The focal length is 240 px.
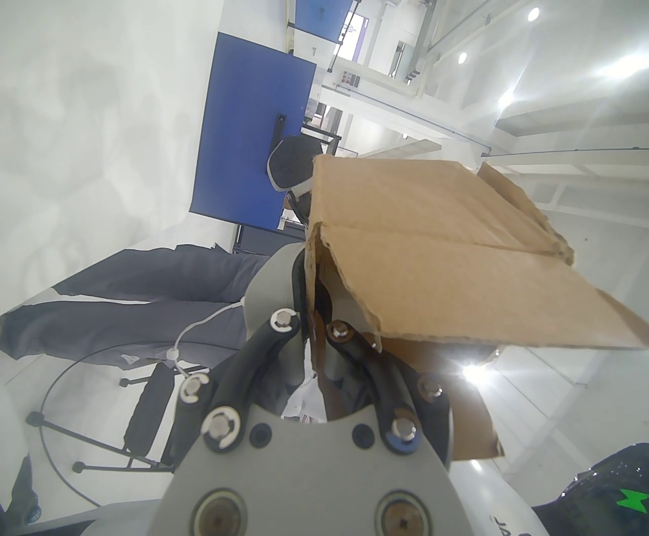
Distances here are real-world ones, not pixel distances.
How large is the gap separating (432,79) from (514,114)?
2469 millimetres

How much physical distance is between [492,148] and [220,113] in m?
7.533

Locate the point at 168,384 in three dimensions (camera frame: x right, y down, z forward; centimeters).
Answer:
(-80.4, 64.2, 129.7)

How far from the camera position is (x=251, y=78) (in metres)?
0.532

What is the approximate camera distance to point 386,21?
5239mm

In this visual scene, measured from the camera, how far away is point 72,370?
1.153 meters

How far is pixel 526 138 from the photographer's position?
504.0 cm

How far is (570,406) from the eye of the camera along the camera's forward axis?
11.936 feet

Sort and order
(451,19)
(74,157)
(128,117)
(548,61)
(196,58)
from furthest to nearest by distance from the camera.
(451,19)
(548,61)
(196,58)
(128,117)
(74,157)

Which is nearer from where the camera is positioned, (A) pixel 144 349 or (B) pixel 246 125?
(B) pixel 246 125

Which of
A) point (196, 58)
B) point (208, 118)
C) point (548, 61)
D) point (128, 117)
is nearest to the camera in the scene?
point (128, 117)

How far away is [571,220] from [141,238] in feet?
20.041

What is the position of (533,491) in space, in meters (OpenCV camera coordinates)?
(3.662, 3.740, 3.572)

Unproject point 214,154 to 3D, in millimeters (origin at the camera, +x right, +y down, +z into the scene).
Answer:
(-235, -266, 560)

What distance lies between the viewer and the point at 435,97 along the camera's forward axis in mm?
6216

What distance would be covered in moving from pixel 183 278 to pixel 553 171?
6.176 m

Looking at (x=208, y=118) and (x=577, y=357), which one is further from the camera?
(x=577, y=357)

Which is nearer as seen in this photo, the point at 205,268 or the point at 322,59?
the point at 205,268

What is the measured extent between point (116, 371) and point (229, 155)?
1.740 metres

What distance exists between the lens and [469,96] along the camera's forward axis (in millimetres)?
5493

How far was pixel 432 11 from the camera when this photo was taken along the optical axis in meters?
4.726

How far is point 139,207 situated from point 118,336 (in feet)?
1.680

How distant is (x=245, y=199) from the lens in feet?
2.006
